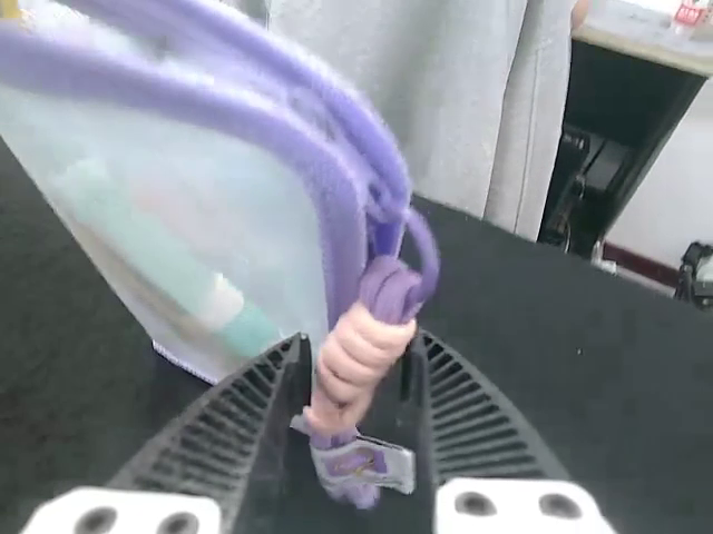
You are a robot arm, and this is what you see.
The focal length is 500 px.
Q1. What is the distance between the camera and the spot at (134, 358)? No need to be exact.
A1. 278 millimetres

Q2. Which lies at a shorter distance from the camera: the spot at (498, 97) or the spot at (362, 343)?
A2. the spot at (362, 343)

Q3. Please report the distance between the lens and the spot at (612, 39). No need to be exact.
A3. 1317 millimetres

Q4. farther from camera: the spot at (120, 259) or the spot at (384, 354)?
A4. the spot at (120, 259)

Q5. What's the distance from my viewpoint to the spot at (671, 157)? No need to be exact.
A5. 1502 millimetres

